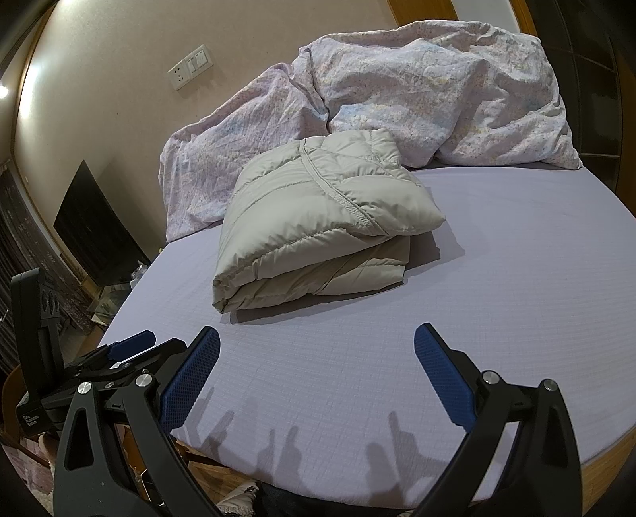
Question: I'd like the distance from the camera to the surface at (352,254). Use cm. No need to be exact. Answer in JSON.
Answer: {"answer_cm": 27}

Question: Which is nearer in depth, the surface at (460,438) or the surface at (198,430)? Answer in JSON.
Answer: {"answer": "surface at (460,438)"}

Question: What's the depth of the surface at (492,115) in this frame (cm)? No need to be exact. Answer in JSON.
Answer: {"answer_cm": 32}

Question: Let me know the depth of the surface at (417,202). Use cm. No need to be exact. Answer in JSON.
Answer: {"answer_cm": 25}

Question: Along the viewing direction, how far away is the surface at (124,165) (cm)? No need to be exact. Answer in JSON.
Answer: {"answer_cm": 79}

Question: Tell me how far it is between the surface at (124,165) and the surface at (417,202). Use cm. No need to be exact. Answer in JSON.
Answer: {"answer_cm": 118}

Question: Checking: how far is the surface at (335,93) from my camera right now (cm)? No need to be exact. Answer in JSON.
Answer: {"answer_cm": 44}

